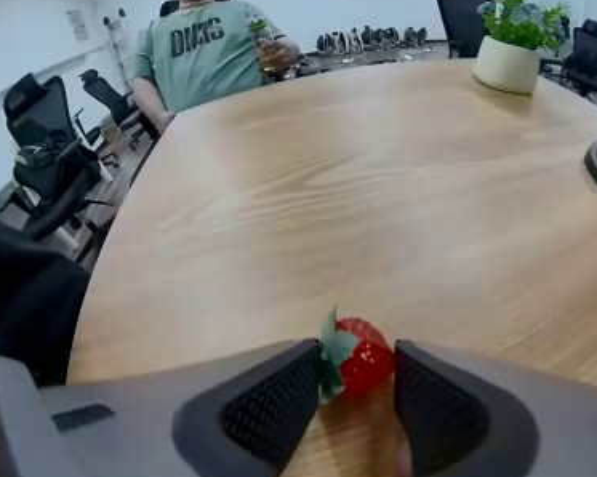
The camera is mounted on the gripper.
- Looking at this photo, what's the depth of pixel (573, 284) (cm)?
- It's about 8.7 centimetres away.
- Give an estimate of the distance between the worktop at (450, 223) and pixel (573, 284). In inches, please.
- 3.7 inches or so.
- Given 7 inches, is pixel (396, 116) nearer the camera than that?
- no
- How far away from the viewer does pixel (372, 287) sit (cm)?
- The camera is 13.1 centimetres from pixel (372, 287).
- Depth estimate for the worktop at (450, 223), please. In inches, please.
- Estimated at 5.6 inches.
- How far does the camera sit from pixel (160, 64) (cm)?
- Approximately 72.4 centimetres.
